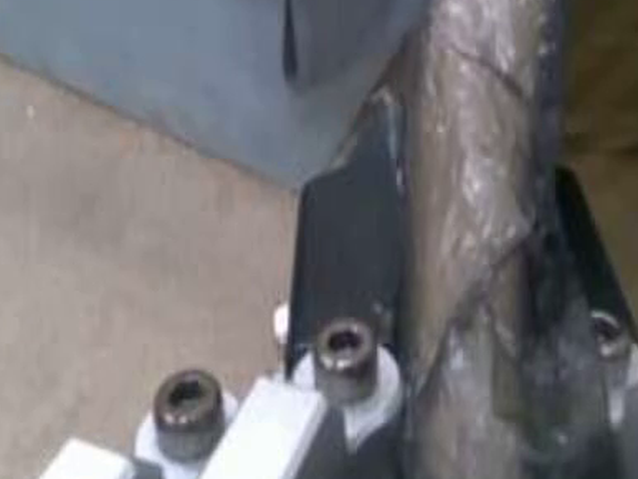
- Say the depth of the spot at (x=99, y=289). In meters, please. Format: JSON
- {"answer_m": 0.607}
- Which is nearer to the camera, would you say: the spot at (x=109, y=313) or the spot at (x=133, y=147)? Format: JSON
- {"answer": "spot at (x=109, y=313)"}
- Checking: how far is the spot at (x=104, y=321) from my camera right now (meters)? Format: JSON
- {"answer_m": 0.590}
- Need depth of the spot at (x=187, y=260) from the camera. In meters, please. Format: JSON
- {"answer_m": 0.620}
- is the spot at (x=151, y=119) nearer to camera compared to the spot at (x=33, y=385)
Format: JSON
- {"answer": false}
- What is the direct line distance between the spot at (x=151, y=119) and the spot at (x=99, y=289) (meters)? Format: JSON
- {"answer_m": 0.144}
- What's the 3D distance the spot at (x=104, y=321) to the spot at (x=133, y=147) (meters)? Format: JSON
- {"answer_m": 0.143}
